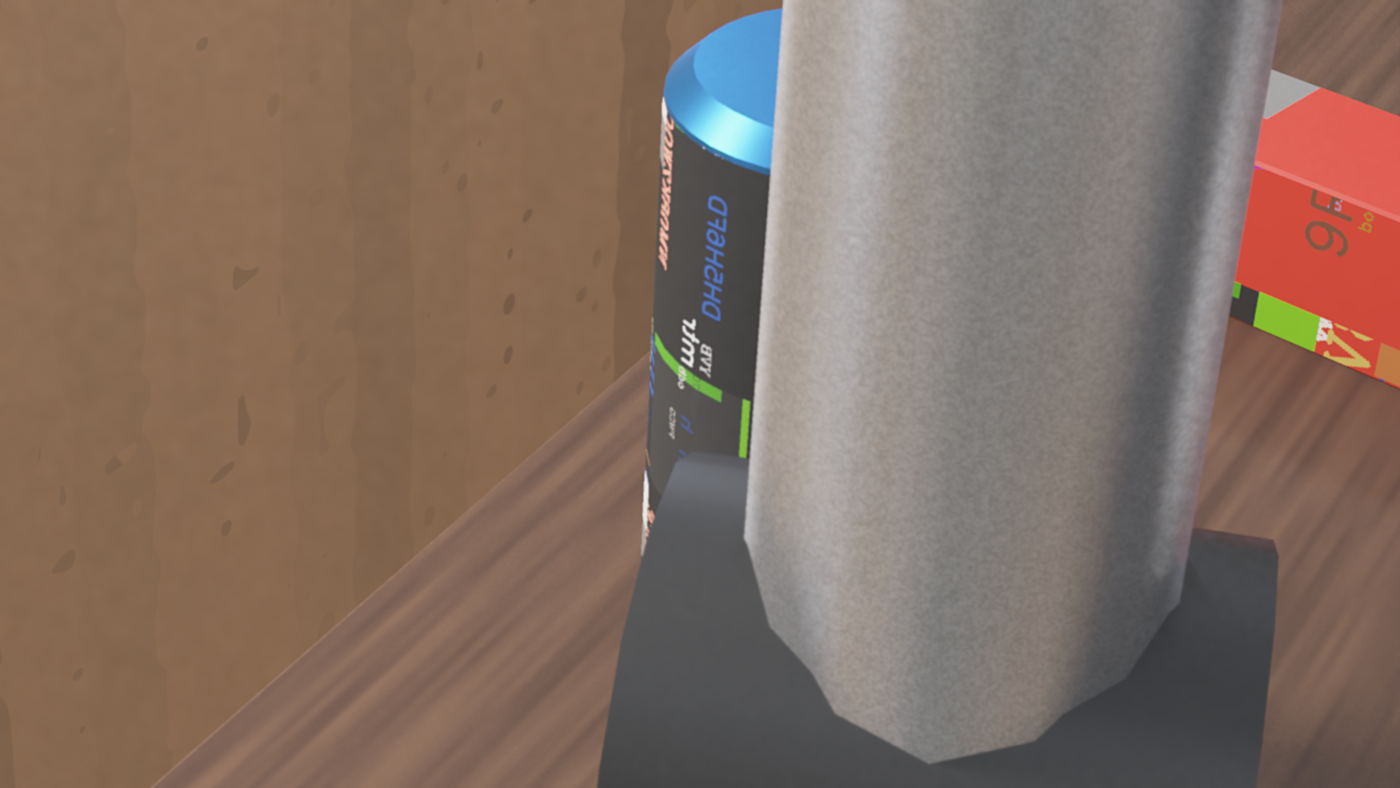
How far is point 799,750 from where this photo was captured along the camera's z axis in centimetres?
30.9

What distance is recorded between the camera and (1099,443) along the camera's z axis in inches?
11.34

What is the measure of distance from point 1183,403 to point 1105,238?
27 mm

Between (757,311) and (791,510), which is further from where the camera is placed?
(757,311)

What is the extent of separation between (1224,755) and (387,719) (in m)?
0.214

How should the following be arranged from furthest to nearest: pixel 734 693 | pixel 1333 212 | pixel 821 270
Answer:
1. pixel 1333 212
2. pixel 734 693
3. pixel 821 270

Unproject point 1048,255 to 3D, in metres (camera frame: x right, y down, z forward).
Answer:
(0.034, -0.013, 0.275)

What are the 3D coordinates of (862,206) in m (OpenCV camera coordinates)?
(0.016, -0.019, 0.279)

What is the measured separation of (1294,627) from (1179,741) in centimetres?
22.5

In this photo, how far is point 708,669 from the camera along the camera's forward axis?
1.023 feet

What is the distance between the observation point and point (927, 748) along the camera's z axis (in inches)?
12.07

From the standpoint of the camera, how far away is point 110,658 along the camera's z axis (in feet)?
3.238

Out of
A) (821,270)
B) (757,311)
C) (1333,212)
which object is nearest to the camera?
(821,270)

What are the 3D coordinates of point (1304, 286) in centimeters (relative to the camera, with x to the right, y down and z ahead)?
(12.9, -2.3, 60.1)

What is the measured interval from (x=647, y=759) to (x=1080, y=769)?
4.7 centimetres

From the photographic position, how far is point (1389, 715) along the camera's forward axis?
501 millimetres

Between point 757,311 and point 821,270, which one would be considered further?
point 757,311

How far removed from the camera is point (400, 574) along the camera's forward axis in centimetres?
52.2

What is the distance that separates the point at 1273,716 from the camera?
499 millimetres

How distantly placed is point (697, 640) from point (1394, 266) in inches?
12.28

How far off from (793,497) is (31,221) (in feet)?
2.016

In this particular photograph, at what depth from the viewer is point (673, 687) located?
0.312 metres
